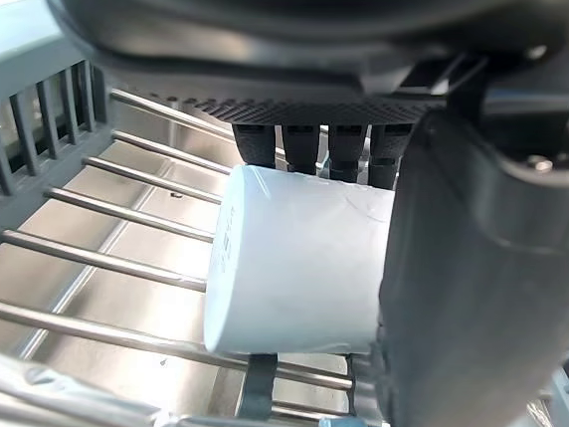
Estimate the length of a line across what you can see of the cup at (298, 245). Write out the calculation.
Real span ≈ 5.8 cm
Opposite edges: (285, 351), (308, 176)
Span in the image = √((308 - 285)² + (351 - 176)²) = 177 px
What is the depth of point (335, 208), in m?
0.10
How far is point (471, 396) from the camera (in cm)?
6.2
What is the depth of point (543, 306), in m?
0.05
